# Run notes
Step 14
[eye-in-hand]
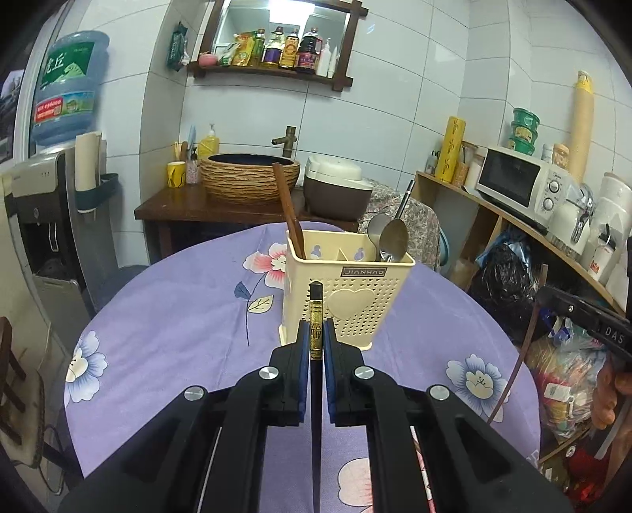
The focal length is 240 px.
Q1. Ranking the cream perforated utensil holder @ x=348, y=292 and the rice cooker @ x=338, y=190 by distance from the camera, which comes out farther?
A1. rice cooker

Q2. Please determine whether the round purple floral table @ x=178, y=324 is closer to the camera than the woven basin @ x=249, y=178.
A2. yes

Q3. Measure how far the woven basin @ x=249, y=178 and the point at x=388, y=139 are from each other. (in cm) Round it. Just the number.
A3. 82

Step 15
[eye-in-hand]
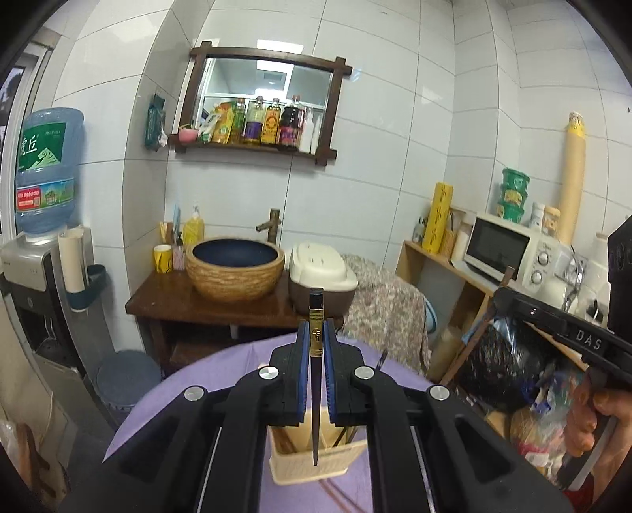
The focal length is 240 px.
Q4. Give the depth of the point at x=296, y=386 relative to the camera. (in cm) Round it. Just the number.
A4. 7

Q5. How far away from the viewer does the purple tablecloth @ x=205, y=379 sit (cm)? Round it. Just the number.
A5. 46

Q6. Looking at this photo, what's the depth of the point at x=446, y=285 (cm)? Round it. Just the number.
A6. 119

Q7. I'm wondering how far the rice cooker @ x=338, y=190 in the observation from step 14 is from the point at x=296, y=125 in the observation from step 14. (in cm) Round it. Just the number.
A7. 55

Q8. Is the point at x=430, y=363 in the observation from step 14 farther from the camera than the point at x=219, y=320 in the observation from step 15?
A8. no

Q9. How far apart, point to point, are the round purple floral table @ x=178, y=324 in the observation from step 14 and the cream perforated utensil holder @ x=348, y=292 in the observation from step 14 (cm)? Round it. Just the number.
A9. 25

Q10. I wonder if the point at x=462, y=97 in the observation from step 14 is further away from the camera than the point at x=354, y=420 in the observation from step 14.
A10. yes

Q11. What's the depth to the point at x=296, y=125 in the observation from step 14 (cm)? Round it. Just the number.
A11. 102

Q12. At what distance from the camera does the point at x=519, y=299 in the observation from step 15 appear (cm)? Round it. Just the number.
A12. 13

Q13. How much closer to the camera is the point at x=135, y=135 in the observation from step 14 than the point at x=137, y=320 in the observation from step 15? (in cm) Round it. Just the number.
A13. 17

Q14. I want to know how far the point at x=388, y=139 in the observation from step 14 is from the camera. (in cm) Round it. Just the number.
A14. 112

